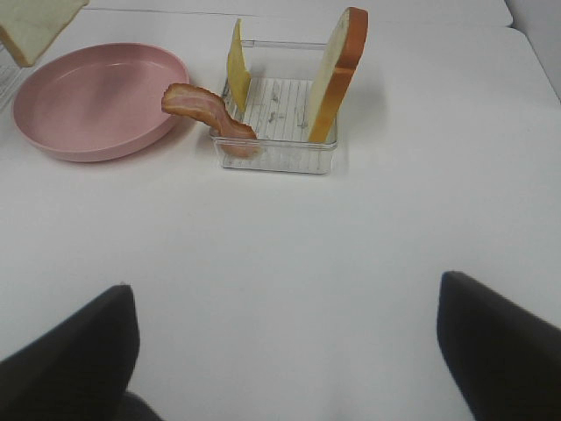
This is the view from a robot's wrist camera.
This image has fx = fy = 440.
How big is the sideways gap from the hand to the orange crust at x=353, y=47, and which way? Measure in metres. 0.073m to the right to line up with the orange crust at x=353, y=47.
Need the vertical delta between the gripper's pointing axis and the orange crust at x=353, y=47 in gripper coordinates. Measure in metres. Looks like 0.054m up.
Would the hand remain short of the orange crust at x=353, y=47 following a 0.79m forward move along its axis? nope
